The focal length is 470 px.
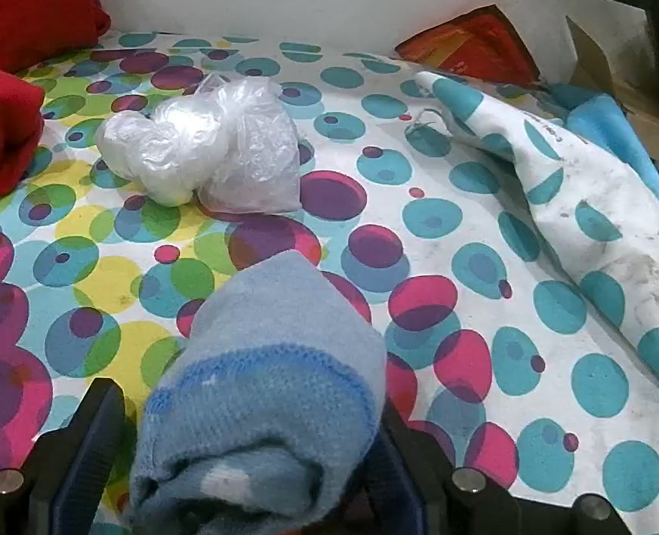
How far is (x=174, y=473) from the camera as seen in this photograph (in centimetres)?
7.4

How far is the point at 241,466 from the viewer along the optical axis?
0.071 m

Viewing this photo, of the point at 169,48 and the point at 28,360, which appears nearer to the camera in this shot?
the point at 28,360

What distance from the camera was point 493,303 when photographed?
0.529 ft

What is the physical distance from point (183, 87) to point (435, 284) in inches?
6.39

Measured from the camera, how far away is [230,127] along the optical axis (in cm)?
14.7

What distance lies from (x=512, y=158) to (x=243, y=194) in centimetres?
10.8

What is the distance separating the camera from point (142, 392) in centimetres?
12.1

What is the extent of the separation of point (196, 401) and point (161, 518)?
2.9 cm

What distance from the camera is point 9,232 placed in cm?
14.8

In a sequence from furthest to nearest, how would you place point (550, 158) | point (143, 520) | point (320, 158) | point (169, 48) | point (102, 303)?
point (169, 48) > point (320, 158) > point (550, 158) > point (102, 303) > point (143, 520)

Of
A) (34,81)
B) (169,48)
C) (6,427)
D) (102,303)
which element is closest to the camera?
(6,427)

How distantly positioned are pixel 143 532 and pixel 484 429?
0.324 feet

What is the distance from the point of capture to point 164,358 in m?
0.128

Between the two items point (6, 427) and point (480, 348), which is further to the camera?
point (480, 348)

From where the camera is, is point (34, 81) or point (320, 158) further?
point (34, 81)

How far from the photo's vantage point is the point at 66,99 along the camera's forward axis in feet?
0.680

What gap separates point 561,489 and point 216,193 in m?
0.150

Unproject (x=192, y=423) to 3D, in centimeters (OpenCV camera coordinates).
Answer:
(-2.3, 2.7, 7.4)

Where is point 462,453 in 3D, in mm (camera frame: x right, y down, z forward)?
(41, 53, 124)

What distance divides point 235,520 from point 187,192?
111 millimetres

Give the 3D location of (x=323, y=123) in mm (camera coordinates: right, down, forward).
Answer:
(-1, -69, 216)

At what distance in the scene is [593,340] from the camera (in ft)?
0.517
